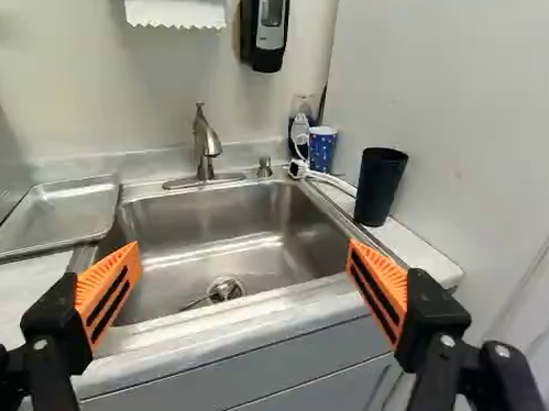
[request] What's the span of the black cup at (383, 165) along its longest direction in centimetres?
[reply] 17.9 cm
[request] I'd like to know the distance between the black cup at (383, 165) and the blue cup at (322, 135). Measure in centimetres.
[reply] 28.0 cm
